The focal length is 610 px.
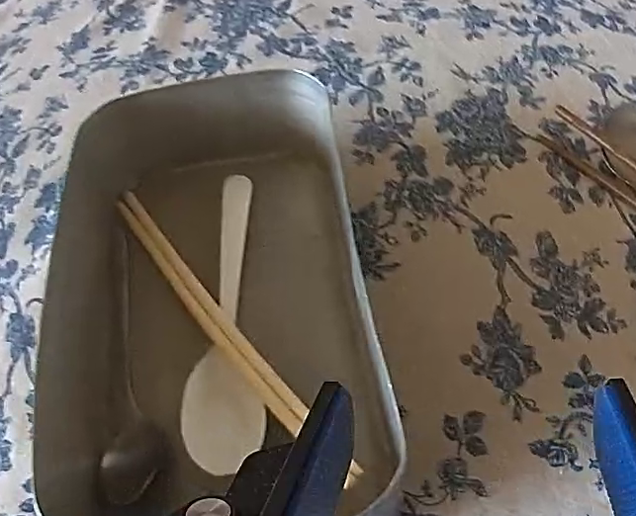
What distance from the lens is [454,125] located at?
32.9cm

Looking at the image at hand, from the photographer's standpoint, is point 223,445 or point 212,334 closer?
point 223,445

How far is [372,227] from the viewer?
0.954 ft

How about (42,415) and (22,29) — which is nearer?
(42,415)

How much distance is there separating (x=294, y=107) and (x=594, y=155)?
6.52 inches

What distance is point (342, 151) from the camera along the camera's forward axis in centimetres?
32.4

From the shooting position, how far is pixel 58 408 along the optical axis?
203 mm

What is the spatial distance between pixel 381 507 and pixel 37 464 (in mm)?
112

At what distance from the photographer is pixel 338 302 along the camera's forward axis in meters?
0.266

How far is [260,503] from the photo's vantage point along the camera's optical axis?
86 millimetres

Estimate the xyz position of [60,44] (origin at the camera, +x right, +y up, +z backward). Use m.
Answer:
(-0.212, 0.161, -0.431)

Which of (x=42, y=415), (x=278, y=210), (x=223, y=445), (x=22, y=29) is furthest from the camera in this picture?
(x=22, y=29)

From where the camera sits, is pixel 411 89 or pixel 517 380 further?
pixel 411 89

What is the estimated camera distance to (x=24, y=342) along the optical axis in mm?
270

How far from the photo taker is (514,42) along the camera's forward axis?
0.379 meters

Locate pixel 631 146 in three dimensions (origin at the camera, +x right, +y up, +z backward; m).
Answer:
(0.165, 0.060, -0.289)

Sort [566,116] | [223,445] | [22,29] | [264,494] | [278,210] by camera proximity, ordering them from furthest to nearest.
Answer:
[22,29]
[566,116]
[278,210]
[223,445]
[264,494]

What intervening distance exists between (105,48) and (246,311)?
265 millimetres

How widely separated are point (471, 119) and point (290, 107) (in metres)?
0.106

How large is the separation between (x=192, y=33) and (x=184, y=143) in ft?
0.487

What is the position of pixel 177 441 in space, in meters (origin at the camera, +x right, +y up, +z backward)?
(-0.059, -0.072, -0.234)

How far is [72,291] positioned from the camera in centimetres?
23.9

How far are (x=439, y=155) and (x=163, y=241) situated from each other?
149 millimetres
